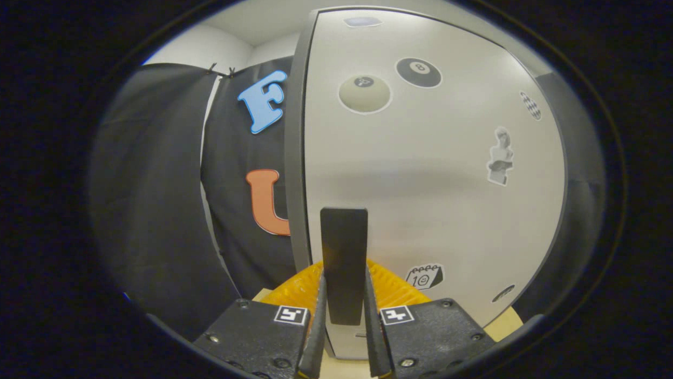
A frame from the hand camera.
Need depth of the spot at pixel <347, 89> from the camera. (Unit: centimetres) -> Estimated at 13.9 centimetres.
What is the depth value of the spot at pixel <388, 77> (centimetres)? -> Somewhere near 13.0 centimetres.
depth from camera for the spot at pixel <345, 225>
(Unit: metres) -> Roughly 0.111 metres.
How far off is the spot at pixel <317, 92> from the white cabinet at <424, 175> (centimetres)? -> About 13.0 centimetres apart.
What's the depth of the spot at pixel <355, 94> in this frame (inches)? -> Roughly 5.4 inches from the viewpoint.
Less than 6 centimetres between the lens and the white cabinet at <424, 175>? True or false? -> False.
